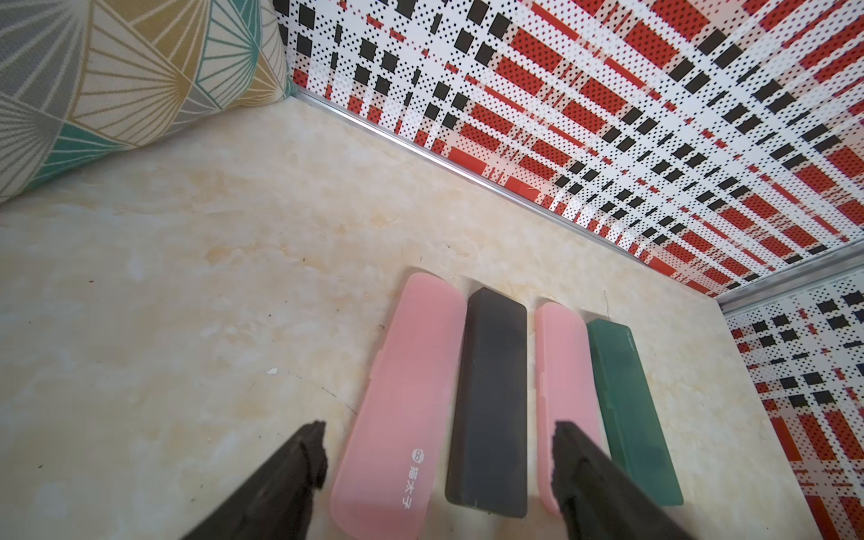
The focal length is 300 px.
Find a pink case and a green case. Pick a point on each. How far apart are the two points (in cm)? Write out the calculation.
Pink case: at (385, 477), depth: about 24.2 cm
Green case: at (634, 432), depth: about 35.1 cm
Gap across the image: about 27.1 cm
Depth gap = 35.1 - 24.2 = 10.9 cm
Total distance = sqrt(gap across the image^2 + depth gap^2) = sqrt(27.1^2 + 10.9^2) = 29.2 cm
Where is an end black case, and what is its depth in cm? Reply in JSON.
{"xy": [487, 473], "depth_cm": 25.6}
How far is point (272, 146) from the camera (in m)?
0.343
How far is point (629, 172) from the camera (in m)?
0.502
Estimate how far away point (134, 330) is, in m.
0.219
